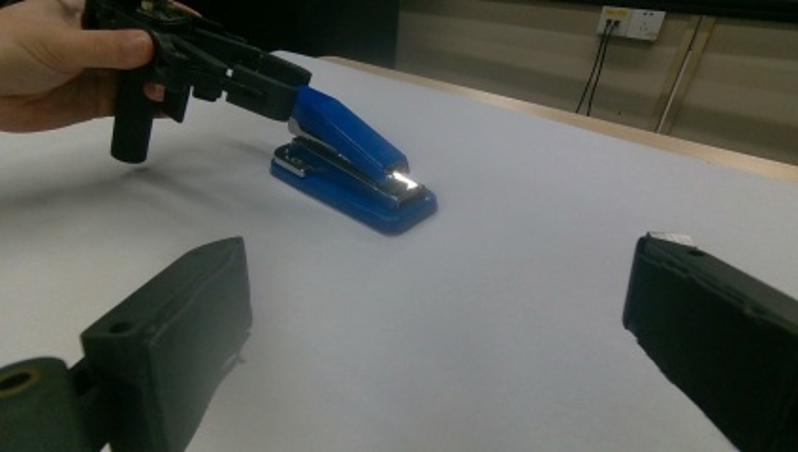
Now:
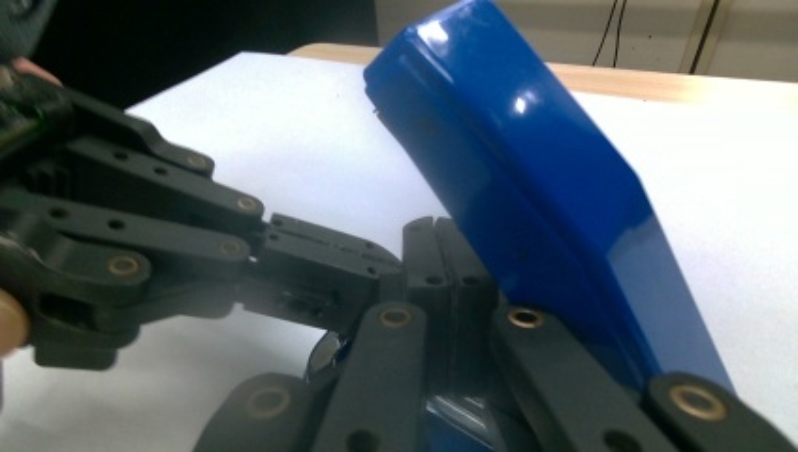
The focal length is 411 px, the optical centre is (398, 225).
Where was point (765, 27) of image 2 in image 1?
[707, 121]
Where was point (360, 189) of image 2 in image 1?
hidden
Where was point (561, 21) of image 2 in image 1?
[549, 87]
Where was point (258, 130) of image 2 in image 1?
hidden
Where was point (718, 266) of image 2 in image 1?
[472, 160]
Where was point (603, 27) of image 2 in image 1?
[582, 97]
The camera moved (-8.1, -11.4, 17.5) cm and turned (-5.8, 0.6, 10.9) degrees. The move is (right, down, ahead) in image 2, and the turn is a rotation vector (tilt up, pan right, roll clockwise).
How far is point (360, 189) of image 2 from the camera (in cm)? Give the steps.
Same point in image 1: hidden, so can't triangulate
Estimated depth ≈ 22.9 cm
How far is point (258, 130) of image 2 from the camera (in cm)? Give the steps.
Same point in image 1: hidden, so can't triangulate
Estimated depth ≈ 30.3 cm
